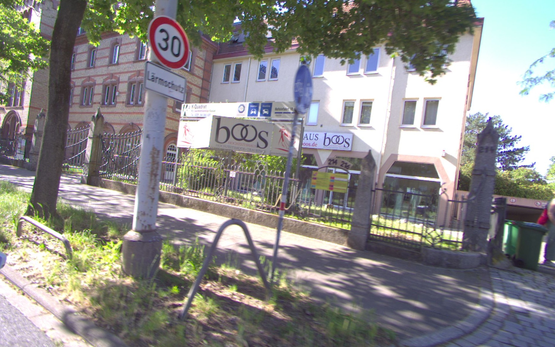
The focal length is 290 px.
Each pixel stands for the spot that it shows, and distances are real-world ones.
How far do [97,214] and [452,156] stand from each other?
1548cm

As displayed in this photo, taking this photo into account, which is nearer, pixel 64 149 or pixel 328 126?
pixel 64 149

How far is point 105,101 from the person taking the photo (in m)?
23.8

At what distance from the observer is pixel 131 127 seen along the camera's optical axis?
21256mm

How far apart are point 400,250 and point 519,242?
276cm

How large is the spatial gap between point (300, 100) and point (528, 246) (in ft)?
19.8

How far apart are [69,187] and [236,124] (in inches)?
270

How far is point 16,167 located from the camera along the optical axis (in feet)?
53.6

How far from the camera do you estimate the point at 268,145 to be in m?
9.38

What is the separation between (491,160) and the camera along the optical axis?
602cm

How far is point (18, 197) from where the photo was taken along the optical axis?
715cm

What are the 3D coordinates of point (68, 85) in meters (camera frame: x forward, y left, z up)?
(5.42, 3.80, 1.55)

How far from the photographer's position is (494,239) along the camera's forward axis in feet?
23.5

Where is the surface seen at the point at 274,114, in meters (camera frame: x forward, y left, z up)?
(9.46, 0.11, 1.82)

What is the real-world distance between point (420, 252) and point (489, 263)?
5.08 ft

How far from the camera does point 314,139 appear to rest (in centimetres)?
1883

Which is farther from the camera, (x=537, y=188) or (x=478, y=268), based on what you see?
(x=537, y=188)

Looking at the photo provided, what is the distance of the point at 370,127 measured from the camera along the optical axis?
17202mm

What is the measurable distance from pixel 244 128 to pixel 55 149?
17.0ft

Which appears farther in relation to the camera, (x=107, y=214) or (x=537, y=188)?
(x=537, y=188)

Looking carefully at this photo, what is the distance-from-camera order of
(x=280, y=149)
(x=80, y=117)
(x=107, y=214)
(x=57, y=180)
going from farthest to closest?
(x=80, y=117)
(x=280, y=149)
(x=107, y=214)
(x=57, y=180)

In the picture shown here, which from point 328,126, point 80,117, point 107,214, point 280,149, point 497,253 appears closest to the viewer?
point 497,253

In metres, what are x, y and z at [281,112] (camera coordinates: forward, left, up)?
(9.36, -0.12, 1.86)
